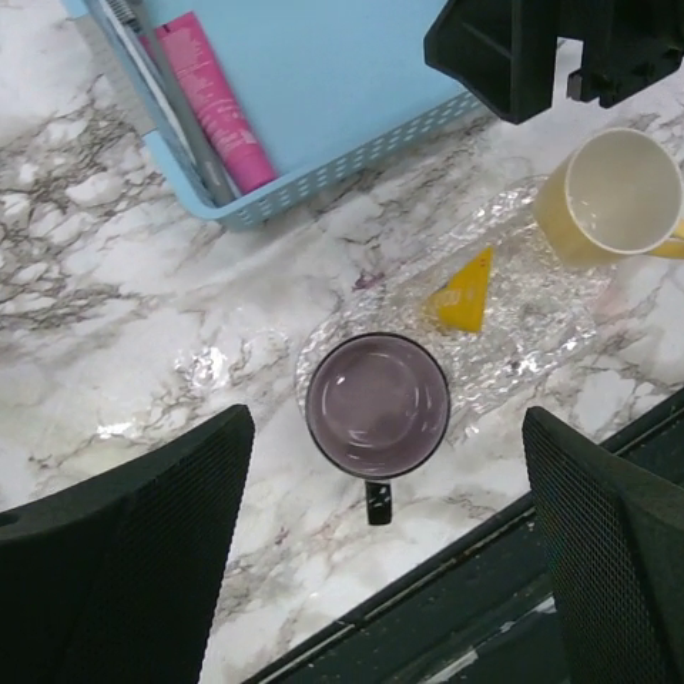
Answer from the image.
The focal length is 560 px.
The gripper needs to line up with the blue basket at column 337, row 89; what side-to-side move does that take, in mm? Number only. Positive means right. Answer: -51
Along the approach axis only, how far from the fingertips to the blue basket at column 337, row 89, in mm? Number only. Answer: 350
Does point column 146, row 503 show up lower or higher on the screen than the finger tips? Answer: Lower
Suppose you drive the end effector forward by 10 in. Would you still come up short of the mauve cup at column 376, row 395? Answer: No
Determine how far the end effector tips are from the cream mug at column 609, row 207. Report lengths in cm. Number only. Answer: 35.0
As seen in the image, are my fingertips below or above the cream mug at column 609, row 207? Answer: Below
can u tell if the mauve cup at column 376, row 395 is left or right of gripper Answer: left
